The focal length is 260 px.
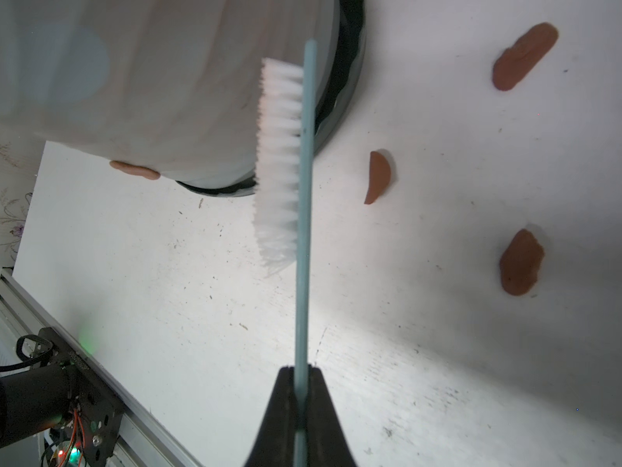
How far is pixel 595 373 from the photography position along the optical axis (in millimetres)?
135

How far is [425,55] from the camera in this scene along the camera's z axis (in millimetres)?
180

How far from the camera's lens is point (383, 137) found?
0.18m

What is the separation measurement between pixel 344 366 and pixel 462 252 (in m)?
0.10

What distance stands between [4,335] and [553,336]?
2.122 feet

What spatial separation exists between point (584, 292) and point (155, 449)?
0.34 meters

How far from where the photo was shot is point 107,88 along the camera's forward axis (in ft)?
0.33

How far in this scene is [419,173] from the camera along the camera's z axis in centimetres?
17.3

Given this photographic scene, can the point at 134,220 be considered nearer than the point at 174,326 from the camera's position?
No

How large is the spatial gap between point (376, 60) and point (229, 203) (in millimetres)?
156

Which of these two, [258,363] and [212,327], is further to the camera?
[212,327]

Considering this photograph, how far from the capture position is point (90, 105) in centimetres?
10.3

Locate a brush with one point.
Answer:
(301, 209)

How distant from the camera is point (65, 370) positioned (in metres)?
0.28

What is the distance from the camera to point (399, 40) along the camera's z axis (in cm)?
18.7

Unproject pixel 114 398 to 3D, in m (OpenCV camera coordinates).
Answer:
(-0.202, 0.158, 0.255)

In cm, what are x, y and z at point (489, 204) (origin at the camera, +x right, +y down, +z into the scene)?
(10.1, -1.5, 15.7)

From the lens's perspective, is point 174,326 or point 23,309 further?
point 23,309
